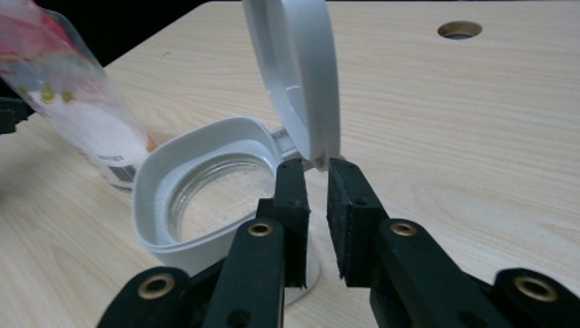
How much distance separates the camera from the spot at (x=85, y=295)? Estimated at 23.3 cm.
i need the depth for the spot at (x=524, y=119) The spot at (x=524, y=119) sits about 25.5 cm away.
Compute the norm of the vector from the spot at (x=538, y=179) to the spot at (x=119, y=241). They're about 34.1 cm apart.
